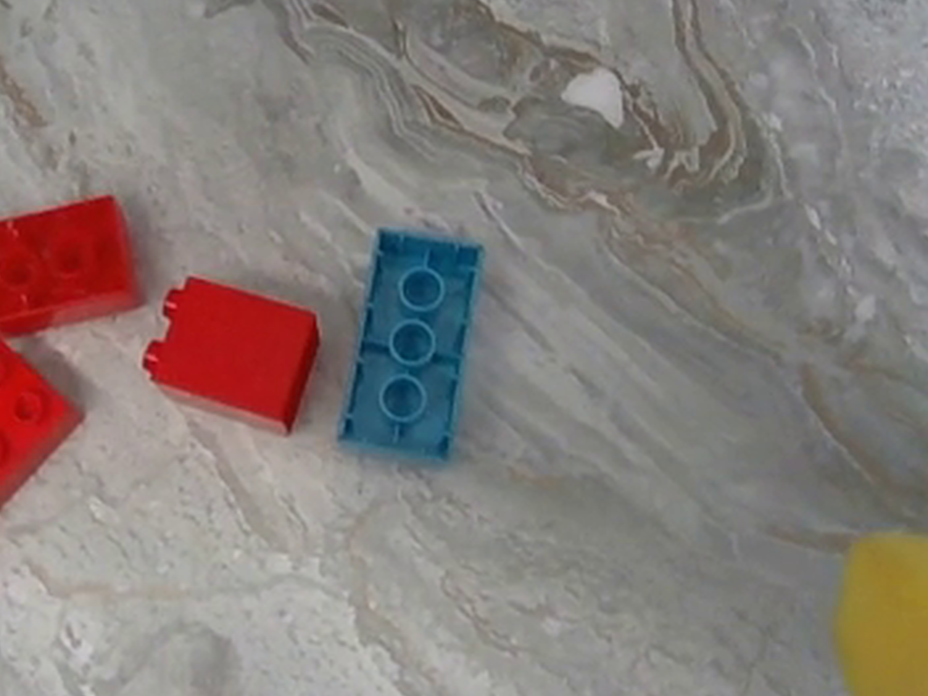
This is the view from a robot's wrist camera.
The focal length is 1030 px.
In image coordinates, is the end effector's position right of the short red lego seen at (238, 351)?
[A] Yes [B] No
[A]
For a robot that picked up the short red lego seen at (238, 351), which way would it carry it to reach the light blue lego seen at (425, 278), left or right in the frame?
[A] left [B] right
[B]
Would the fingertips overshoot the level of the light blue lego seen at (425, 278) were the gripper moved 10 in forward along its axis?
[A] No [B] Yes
[B]
